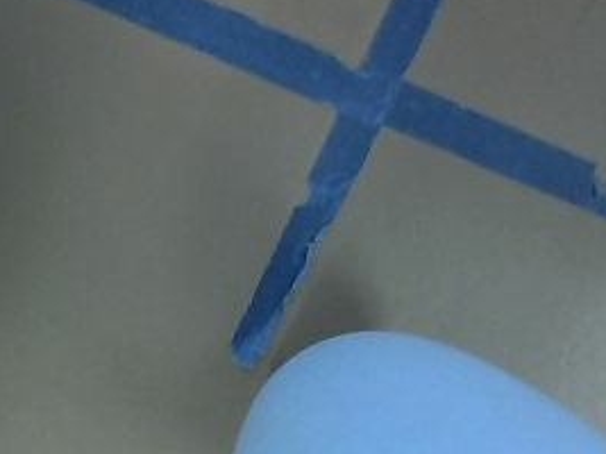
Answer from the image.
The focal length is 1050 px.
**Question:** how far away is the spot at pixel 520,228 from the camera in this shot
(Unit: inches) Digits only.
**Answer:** 9.5

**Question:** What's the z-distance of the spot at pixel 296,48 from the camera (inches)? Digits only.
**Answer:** 8.5

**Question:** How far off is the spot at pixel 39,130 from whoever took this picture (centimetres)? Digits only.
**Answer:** 20.7

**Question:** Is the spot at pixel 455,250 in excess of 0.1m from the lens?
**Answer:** yes

